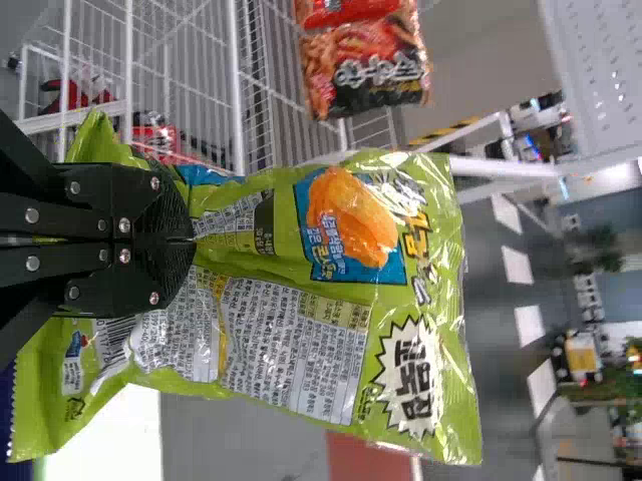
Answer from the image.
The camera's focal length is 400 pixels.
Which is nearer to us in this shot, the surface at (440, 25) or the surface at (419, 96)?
surface at (419, 96)
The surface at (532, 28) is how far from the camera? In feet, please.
5.3
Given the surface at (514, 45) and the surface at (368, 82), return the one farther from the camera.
surface at (514, 45)
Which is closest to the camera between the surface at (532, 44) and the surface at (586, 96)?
surface at (586, 96)
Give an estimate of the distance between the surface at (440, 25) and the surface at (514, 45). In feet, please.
1.1
